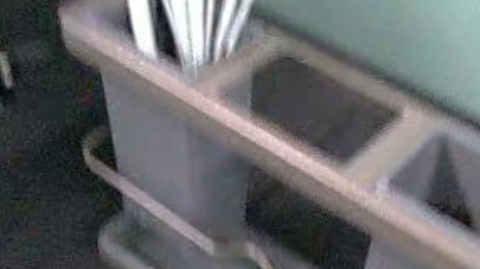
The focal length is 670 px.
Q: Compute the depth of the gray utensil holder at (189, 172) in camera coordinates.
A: about 12.1 in
